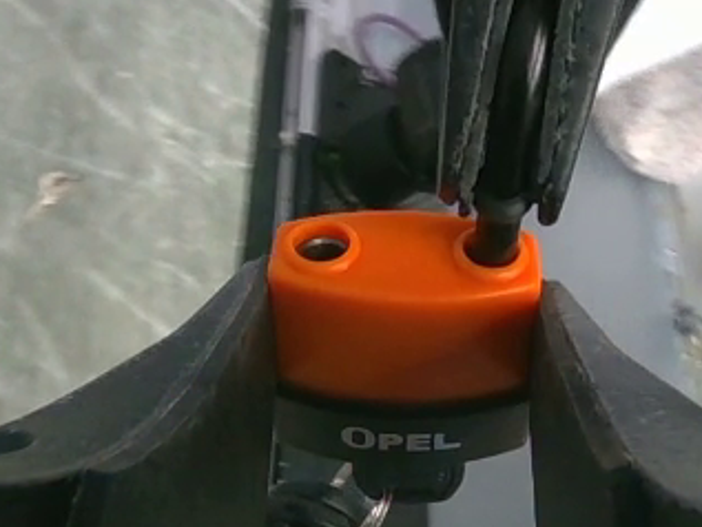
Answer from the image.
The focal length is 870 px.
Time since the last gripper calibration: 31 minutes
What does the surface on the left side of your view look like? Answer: Pale grey-green with light streaks
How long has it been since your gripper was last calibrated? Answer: It has been 31 minutes since my gripper was last calibrated.
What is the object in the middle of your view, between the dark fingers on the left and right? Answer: An orange padlock
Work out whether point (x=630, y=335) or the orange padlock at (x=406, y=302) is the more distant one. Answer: Point (x=630, y=335) is deeper.
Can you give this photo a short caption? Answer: Orange Opel padlock held in a gripper
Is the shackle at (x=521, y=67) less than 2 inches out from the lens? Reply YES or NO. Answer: NO
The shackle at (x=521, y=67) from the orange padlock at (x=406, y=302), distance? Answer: Around 1.5 inches.
